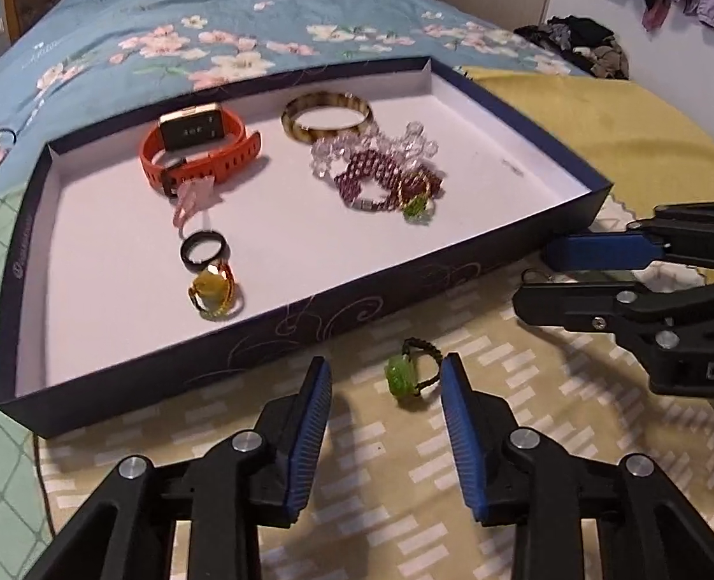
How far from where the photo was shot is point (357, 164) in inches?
8.01

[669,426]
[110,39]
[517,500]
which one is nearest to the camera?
[517,500]

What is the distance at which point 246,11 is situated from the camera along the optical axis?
772 millimetres

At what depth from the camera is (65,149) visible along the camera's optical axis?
194 millimetres

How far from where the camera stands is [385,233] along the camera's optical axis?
0.18 meters

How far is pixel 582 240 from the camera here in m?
0.16

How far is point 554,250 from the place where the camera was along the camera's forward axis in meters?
0.17

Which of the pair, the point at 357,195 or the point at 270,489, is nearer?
the point at 270,489

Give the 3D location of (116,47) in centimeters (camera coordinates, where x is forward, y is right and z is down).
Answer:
(48.9, -43.0, -40.8)

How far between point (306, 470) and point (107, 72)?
1.948ft

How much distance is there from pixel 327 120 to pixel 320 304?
0.17 metres

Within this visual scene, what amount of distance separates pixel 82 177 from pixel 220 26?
658 millimetres

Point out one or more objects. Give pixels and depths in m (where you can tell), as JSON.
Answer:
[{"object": "amber-stone ring", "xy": [213, 293]}, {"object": "black ring", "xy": [204, 251]}, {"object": "dark blue tray", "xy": [254, 347], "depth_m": 0.127}, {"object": "green-bead ring", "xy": [404, 375]}, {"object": "orange smartwatch", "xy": [197, 149]}, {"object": "amber bangle", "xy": [327, 114]}]

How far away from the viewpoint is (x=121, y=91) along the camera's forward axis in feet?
1.25

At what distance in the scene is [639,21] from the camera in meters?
1.01

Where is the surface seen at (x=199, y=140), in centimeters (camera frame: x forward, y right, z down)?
(22.0, -10.1, -9.2)

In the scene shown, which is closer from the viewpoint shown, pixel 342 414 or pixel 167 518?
pixel 167 518

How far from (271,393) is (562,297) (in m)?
0.11
